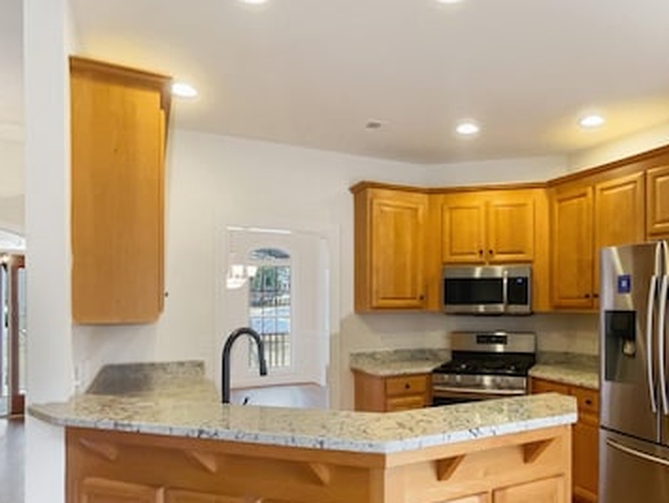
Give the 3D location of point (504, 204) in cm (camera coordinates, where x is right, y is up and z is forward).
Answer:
(138, 38, 439)

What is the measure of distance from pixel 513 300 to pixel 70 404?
10.3 feet

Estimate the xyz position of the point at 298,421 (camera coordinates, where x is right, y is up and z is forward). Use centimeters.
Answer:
(-11, -53, 173)

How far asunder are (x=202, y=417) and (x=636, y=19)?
240cm

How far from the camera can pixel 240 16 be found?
8.89 ft

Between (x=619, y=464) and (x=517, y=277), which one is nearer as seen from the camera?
(x=619, y=464)

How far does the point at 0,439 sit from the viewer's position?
252 inches

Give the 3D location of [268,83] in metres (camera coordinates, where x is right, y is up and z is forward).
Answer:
(-0.34, 0.93, 3.47)

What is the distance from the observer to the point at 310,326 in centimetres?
467

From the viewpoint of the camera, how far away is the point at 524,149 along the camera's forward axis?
4.44 metres

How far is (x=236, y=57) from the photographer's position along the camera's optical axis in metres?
3.14

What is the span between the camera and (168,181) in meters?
4.34

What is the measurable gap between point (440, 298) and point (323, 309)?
0.98 m

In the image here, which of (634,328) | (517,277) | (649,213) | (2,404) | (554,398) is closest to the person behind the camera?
(554,398)

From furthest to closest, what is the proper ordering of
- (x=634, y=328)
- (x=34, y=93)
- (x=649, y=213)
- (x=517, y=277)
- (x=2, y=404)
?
(x=2, y=404), (x=517, y=277), (x=649, y=213), (x=634, y=328), (x=34, y=93)

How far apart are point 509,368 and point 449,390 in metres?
0.53

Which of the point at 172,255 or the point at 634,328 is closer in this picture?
the point at 634,328

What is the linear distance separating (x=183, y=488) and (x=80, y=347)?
1.16 metres

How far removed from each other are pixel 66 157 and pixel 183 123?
2106 millimetres

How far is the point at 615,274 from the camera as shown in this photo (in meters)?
2.96

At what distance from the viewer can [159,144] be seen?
9.17 feet

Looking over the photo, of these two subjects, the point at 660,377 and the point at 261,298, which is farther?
the point at 261,298

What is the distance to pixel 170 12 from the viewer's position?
2.72 m
